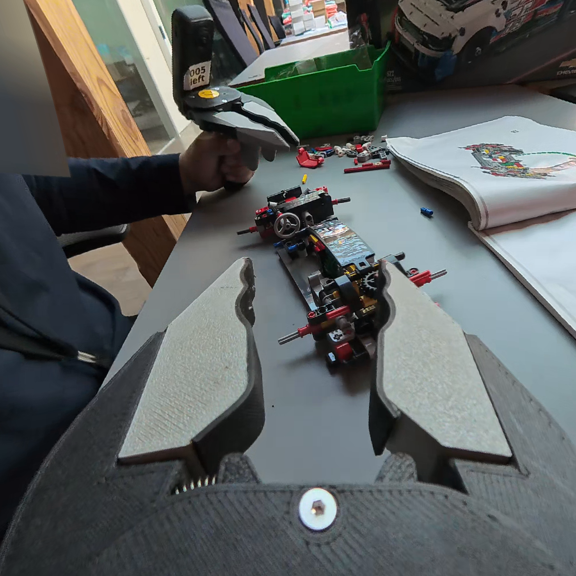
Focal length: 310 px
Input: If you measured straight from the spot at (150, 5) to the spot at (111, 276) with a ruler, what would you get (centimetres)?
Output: 422.5 centimetres
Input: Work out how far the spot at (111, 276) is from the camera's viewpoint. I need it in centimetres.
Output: 188.0 centimetres
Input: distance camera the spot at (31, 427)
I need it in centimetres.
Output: 26.6 centimetres
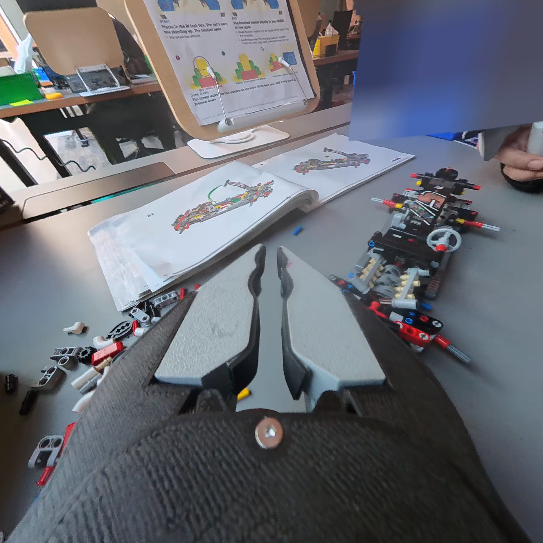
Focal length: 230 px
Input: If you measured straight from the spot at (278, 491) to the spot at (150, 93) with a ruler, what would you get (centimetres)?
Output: 188.2 centimetres
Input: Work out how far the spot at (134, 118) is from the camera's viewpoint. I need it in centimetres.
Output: 142.6 centimetres
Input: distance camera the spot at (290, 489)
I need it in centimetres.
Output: 4.3 centimetres
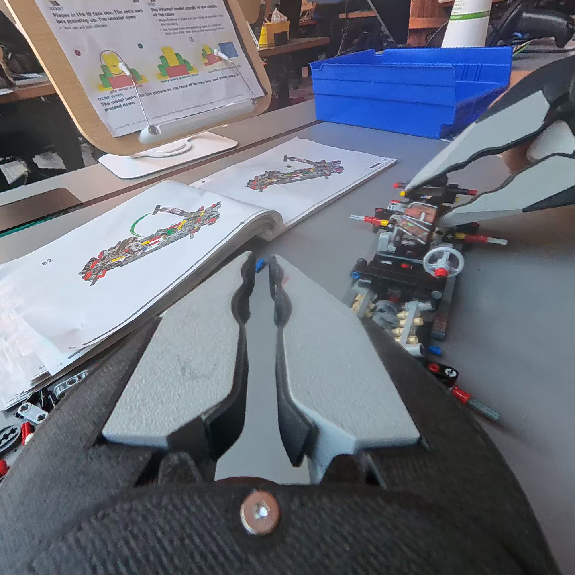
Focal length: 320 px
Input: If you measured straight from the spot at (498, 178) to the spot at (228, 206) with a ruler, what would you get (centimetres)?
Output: 33.9 centimetres
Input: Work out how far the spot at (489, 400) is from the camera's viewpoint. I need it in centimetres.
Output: 19.6 centimetres
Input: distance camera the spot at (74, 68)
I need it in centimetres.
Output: 37.1 centimetres
